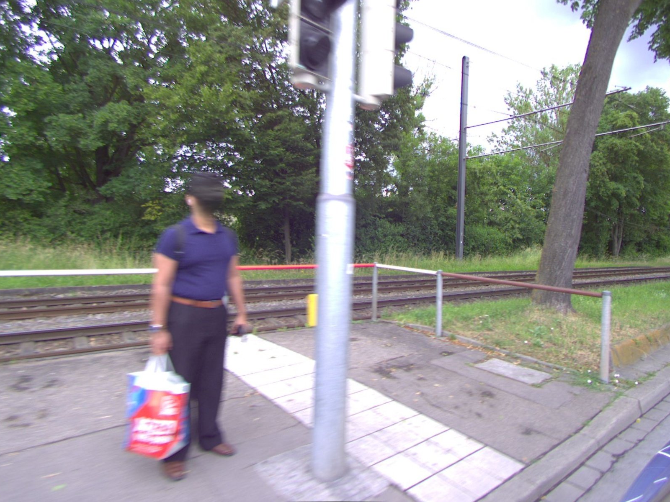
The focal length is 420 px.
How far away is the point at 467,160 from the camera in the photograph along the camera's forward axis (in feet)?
90.7

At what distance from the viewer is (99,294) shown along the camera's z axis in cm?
1034

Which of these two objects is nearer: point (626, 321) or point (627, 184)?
point (626, 321)

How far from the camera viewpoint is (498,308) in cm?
659

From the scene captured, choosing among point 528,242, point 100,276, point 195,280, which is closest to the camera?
point 195,280

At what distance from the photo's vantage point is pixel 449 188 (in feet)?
81.7

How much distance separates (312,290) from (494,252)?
64.2 feet

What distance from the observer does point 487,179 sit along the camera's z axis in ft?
86.6

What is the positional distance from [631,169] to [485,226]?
1364 centimetres

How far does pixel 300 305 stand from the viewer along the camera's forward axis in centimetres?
938

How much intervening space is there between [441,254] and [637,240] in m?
29.0

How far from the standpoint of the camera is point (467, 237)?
2580 centimetres

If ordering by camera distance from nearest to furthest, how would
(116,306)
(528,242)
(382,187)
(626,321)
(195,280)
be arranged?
(195,280) → (626,321) → (116,306) → (382,187) → (528,242)

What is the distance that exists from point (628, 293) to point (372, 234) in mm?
14028

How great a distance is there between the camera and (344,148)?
8.25 ft

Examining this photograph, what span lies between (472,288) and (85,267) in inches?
462

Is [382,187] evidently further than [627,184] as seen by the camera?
No

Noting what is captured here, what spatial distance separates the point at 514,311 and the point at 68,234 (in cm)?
1612

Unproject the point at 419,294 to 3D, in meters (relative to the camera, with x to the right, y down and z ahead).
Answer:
(2.48, 1.22, 12.15)

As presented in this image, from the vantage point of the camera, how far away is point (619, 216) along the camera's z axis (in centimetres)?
3332

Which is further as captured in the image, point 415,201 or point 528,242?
point 528,242

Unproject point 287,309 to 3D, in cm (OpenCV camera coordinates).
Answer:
(-99, 118, 870)

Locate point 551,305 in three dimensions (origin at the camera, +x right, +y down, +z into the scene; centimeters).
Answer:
(335, 81, 640)
